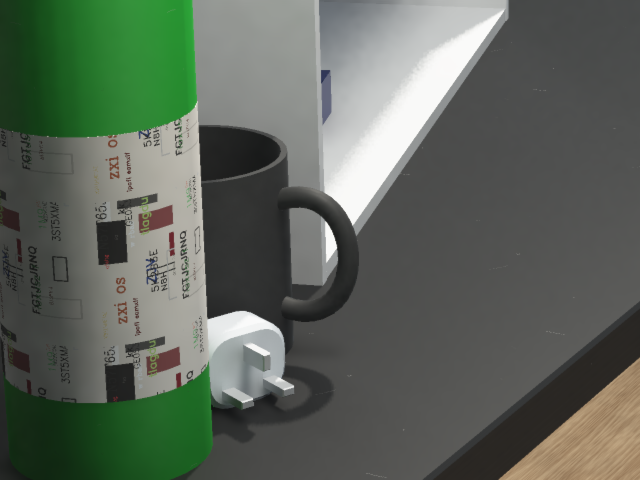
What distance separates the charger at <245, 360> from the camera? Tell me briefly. The depth of the charger at <245, 360> is 1.188 metres.
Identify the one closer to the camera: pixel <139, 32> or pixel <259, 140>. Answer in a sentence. Of pixel <139, 32> and pixel <259, 140>, the camera is closer to pixel <139, 32>.
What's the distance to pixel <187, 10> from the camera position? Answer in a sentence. In this image, the depth of pixel <187, 10> is roughly 1.081 metres.
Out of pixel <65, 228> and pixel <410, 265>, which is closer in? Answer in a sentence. In the comparison between pixel <65, 228> and pixel <410, 265>, the closer to the camera is pixel <65, 228>.
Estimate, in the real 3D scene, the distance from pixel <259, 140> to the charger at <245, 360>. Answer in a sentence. The charger at <245, 360> lies at a distance from pixel <259, 140> of about 0.125 metres.
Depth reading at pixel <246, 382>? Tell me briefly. The depth of pixel <246, 382> is 1.194 metres.
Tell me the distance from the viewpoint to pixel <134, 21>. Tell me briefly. The picture puts pixel <134, 21> at a depth of 1.056 metres.
